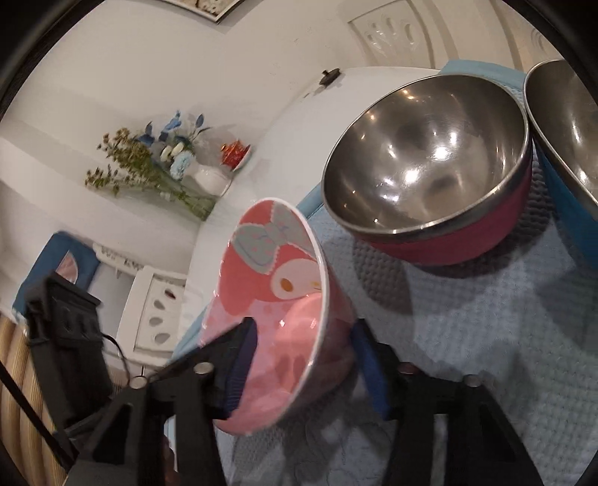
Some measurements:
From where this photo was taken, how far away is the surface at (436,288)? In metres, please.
Approximately 0.115 m

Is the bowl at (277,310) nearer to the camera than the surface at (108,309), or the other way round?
The bowl at (277,310)

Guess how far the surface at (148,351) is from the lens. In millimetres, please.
Approximately 522 mm

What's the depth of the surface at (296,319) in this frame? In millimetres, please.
Approximately 180 mm

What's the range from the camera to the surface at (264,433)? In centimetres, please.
Approximately 16.6 cm

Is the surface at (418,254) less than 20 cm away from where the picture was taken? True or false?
True

